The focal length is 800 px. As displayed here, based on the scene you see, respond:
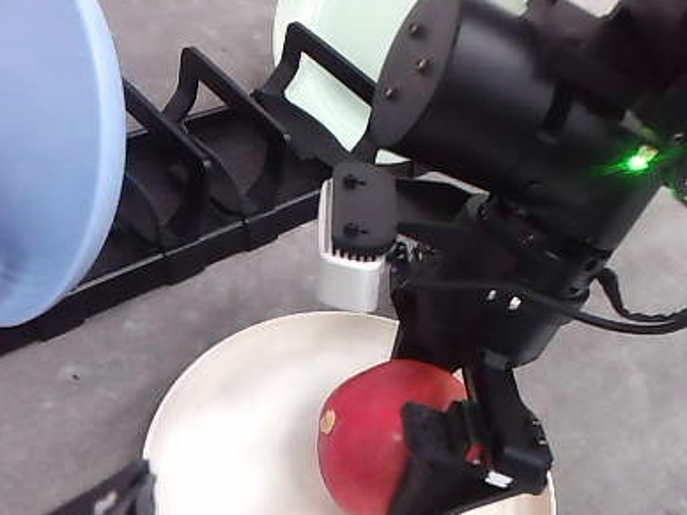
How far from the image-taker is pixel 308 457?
0.42m

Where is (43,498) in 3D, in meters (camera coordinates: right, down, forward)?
(-0.138, 0.112, 0.387)

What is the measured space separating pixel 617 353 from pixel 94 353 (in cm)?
32.3

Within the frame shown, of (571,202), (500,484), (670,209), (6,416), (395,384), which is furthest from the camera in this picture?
(670,209)

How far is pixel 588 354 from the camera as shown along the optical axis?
0.51m

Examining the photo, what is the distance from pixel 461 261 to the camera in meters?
0.32

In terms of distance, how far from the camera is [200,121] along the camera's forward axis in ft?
1.92

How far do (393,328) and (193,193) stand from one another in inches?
5.57

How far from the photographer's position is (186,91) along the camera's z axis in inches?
22.02

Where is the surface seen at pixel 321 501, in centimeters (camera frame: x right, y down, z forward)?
(-1.1, 12.3, 40.3)

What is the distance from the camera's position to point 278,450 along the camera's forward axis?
41.9 cm

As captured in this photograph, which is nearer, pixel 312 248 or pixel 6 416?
pixel 6 416

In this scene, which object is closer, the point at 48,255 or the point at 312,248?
the point at 48,255

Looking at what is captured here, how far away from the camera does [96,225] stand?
1.211 feet

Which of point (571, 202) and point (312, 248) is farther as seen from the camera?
point (312, 248)

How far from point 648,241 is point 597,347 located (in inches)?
5.50

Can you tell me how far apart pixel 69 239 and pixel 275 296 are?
0.14 metres

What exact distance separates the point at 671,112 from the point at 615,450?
0.27 meters

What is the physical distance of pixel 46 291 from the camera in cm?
40.4

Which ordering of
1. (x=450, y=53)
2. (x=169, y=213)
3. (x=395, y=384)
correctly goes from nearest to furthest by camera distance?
(x=450, y=53), (x=395, y=384), (x=169, y=213)

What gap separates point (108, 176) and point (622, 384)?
332 mm

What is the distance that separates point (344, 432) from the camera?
352 mm

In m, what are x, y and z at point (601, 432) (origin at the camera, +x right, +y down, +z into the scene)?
(0.155, 0.106, 0.470)
